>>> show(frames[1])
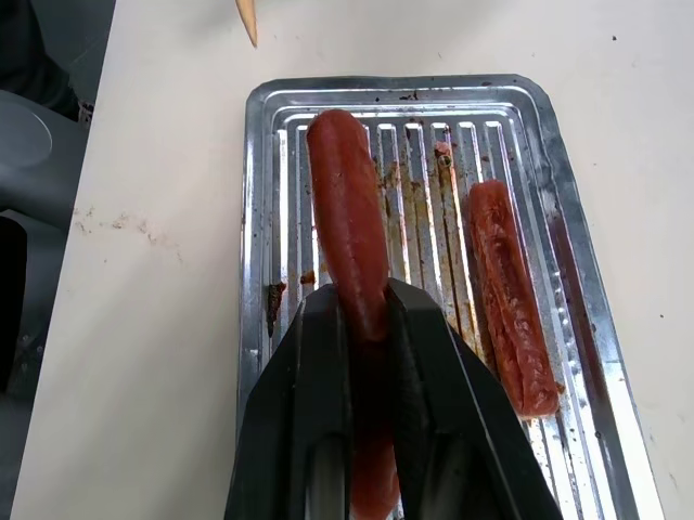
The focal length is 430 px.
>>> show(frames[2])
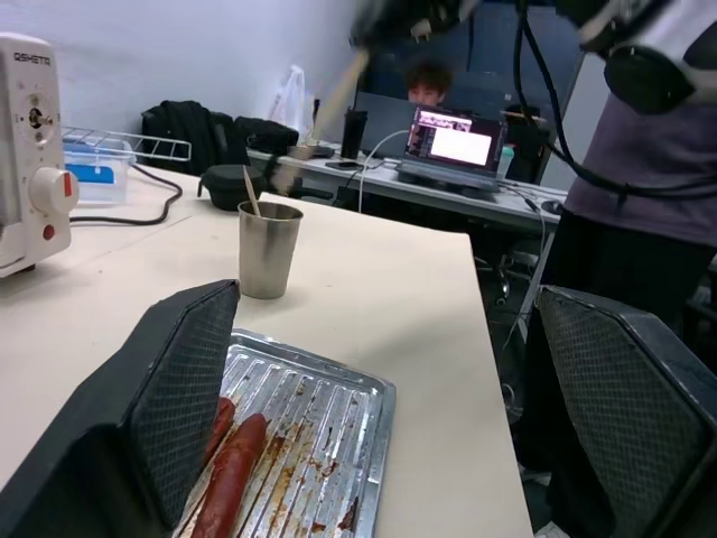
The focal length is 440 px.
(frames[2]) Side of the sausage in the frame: left.
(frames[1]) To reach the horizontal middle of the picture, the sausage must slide left.
